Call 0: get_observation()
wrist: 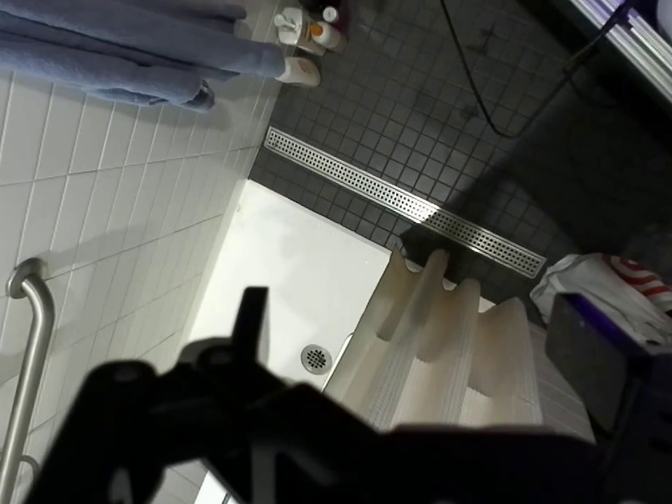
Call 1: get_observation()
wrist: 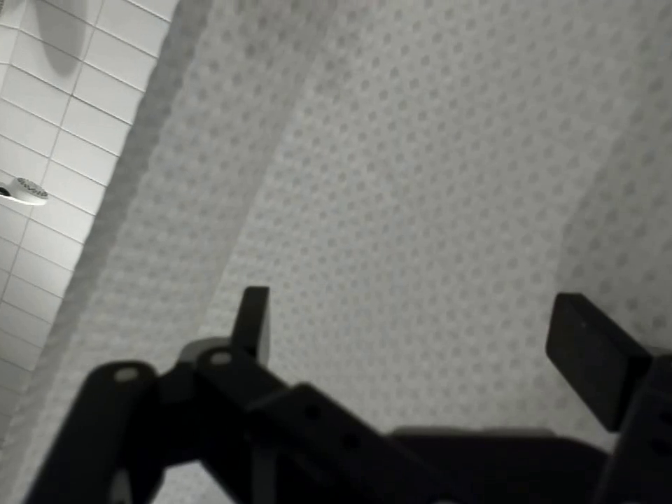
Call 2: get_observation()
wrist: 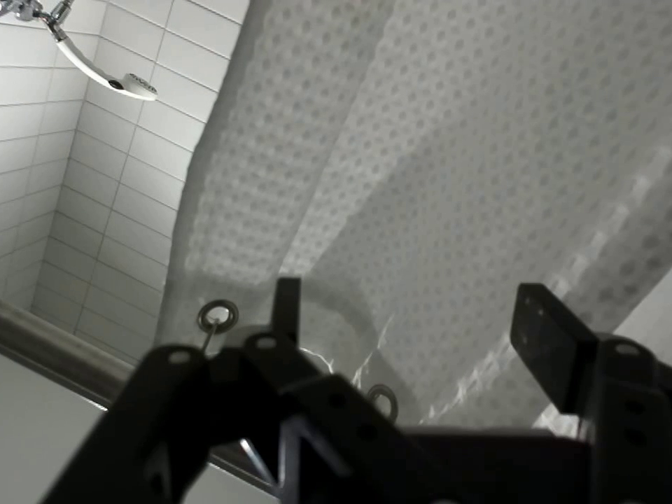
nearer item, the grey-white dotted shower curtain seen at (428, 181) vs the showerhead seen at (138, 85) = grey-white dotted shower curtain
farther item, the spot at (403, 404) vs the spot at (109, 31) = spot at (109, 31)
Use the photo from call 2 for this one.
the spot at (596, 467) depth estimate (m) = 0.08
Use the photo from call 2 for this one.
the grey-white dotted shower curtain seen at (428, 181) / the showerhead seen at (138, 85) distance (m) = 0.90
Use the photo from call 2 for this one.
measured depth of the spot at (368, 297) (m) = 0.26
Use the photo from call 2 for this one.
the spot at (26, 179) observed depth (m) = 1.11
